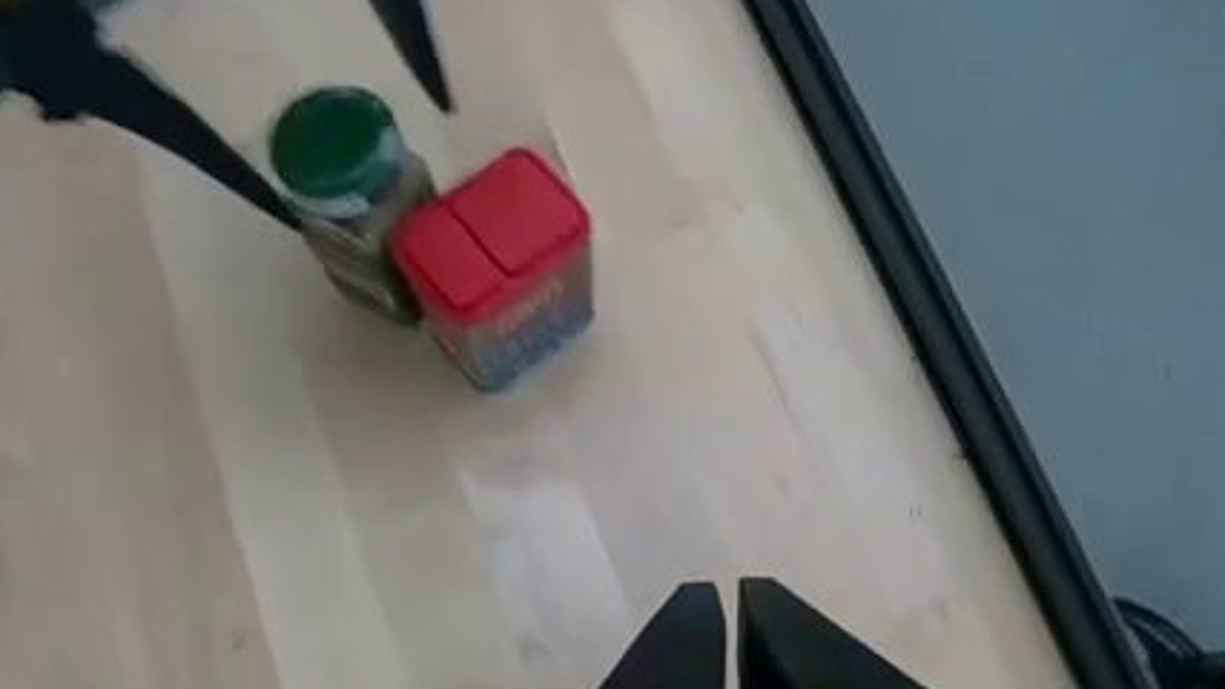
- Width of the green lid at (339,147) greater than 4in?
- No.
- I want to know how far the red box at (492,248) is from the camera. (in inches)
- 13.0in, roughly.
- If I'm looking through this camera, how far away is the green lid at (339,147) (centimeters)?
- About 30.9cm.
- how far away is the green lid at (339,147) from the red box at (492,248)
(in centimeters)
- About 6.0cm apart.
